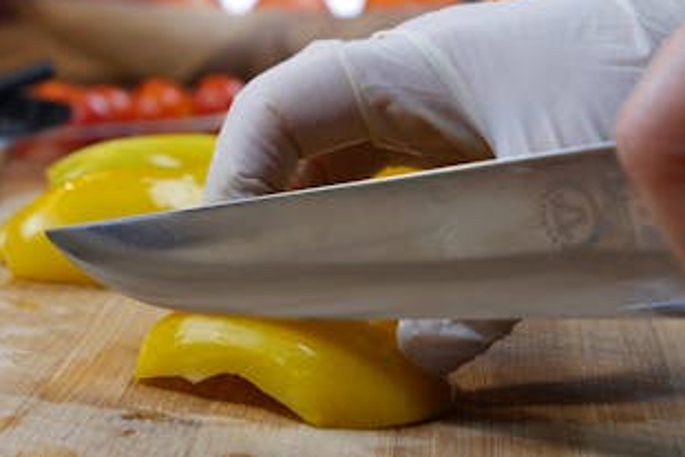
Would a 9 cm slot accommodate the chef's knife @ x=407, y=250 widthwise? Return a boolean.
true
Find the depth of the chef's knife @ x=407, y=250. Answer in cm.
Around 75.7 cm.
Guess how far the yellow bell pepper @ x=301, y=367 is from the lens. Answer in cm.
Around 77.5 cm.
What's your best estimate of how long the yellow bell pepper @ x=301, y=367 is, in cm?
Best guess, 9.5 cm.
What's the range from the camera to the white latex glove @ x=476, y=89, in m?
0.775 m.
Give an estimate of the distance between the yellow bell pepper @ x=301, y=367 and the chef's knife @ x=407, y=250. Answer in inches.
They're about 2.0 in apart.
